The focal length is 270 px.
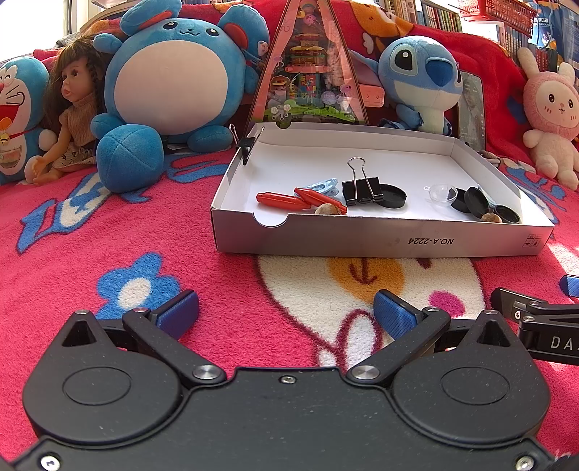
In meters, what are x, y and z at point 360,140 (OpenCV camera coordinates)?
(0.101, -0.121, 0.350)

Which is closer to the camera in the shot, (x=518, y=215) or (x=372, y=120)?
(x=518, y=215)

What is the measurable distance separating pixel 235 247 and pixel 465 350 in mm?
149

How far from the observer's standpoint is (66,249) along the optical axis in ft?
0.59

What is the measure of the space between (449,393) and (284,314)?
10.9 centimetres

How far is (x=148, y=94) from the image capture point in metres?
0.27

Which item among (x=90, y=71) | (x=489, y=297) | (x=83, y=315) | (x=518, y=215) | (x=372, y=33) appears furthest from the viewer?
(x=372, y=33)

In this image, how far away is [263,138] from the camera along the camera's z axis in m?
0.35

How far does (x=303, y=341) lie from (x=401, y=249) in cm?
9.3

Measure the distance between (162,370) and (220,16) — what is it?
44.4 centimetres

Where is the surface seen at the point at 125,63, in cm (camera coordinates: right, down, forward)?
(-19.9, -20.2, 24.2)

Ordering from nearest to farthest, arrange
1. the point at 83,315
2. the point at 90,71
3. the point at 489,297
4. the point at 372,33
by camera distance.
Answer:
1. the point at 83,315
2. the point at 489,297
3. the point at 90,71
4. the point at 372,33

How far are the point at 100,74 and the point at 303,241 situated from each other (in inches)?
14.84

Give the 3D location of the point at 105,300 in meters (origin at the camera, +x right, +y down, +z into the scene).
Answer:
(-0.119, 0.047, 0.143)

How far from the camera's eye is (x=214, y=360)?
4.74 inches

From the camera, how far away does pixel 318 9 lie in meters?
0.26

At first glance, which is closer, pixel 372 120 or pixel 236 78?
pixel 236 78

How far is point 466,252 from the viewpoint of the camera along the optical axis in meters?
0.18

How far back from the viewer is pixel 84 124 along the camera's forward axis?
0.31 meters

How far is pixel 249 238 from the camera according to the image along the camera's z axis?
17.3cm

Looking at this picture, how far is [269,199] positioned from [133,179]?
0.14 m

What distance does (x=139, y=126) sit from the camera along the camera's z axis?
0.25 meters
